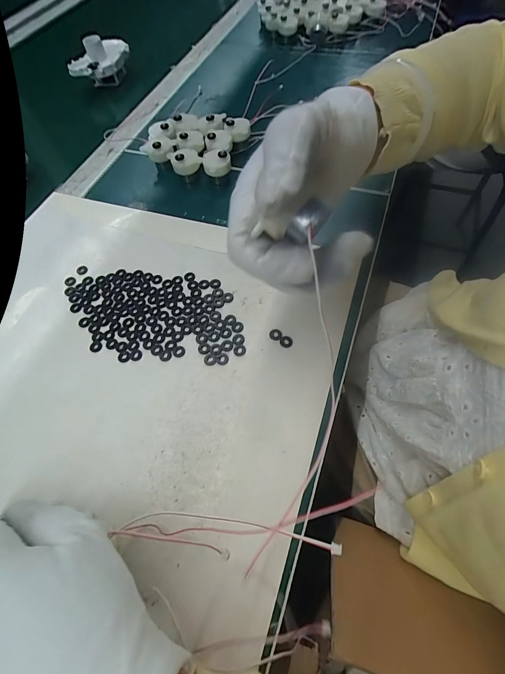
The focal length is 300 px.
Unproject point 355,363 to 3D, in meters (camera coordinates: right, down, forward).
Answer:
(0.129, 0.033, 0.376)

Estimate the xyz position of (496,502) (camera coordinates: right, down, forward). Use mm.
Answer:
(152, 103, 187)

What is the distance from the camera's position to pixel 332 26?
0.459 meters

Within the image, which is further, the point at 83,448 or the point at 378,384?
the point at 378,384

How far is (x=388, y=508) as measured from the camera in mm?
313

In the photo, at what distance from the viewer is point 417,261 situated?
3.510 ft

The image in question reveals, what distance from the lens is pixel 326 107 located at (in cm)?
13.2

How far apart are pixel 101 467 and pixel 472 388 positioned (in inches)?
11.22

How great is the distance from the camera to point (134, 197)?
360 mm

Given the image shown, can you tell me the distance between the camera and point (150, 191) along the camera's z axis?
36.8cm

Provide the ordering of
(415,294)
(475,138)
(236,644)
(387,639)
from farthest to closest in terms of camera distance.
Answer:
(415,294), (475,138), (387,639), (236,644)

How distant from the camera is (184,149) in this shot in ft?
1.147

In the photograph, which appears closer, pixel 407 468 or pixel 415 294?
pixel 407 468

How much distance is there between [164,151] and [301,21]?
357 mm

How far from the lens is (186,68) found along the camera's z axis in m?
0.490

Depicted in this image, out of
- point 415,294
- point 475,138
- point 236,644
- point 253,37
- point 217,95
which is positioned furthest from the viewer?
point 253,37

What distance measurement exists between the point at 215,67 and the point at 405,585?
69.8cm

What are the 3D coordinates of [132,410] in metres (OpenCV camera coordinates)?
(-0.097, 0.060, 0.242)

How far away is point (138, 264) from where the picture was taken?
1.012 ft

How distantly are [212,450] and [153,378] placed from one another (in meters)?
0.079

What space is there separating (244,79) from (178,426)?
52.5cm

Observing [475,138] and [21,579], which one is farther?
[475,138]

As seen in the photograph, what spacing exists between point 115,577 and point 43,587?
0.029m
